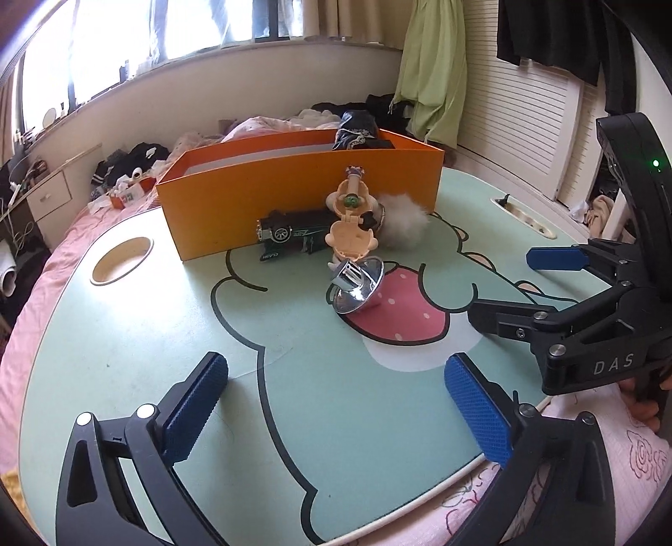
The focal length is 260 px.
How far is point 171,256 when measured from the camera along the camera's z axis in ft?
0.617

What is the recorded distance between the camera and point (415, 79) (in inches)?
31.77

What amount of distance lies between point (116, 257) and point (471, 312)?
320mm

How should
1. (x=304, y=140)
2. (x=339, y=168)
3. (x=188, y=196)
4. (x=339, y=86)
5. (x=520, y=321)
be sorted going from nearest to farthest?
(x=520, y=321) < (x=188, y=196) < (x=339, y=168) < (x=304, y=140) < (x=339, y=86)

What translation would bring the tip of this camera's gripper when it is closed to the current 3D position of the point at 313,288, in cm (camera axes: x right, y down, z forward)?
(-1.3, -3.0, 2.8)

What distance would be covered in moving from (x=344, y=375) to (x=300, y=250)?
0.345ft

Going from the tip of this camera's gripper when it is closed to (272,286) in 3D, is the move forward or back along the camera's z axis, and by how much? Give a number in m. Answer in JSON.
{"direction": "forward", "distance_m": 0.030}

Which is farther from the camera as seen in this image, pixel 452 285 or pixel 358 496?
pixel 452 285

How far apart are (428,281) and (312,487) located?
0.138 metres

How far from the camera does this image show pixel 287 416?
0.098 metres

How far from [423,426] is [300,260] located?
13.2 centimetres

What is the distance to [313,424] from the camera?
96mm

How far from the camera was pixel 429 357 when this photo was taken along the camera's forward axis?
0.394 ft

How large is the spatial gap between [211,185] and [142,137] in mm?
1454

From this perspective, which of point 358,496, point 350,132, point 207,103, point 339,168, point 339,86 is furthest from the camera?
point 339,86

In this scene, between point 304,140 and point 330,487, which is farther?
point 304,140

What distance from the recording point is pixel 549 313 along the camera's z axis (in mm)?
86

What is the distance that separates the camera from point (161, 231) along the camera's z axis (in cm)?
22.3

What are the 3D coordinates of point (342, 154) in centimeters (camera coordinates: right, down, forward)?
(0.6, -9.1, 17.0)

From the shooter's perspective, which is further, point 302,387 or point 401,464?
point 302,387

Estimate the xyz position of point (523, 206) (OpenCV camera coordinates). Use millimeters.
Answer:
(271, -107, 287)

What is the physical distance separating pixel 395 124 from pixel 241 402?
130.3cm

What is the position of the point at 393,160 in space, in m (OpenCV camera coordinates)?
(0.047, -0.097, 0.186)

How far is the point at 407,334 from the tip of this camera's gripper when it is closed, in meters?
0.040

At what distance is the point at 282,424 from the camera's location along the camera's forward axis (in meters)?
0.095

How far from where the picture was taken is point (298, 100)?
3.666 feet

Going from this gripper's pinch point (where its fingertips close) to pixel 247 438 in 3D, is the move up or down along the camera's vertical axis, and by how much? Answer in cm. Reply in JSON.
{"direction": "down", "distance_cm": 3.1}
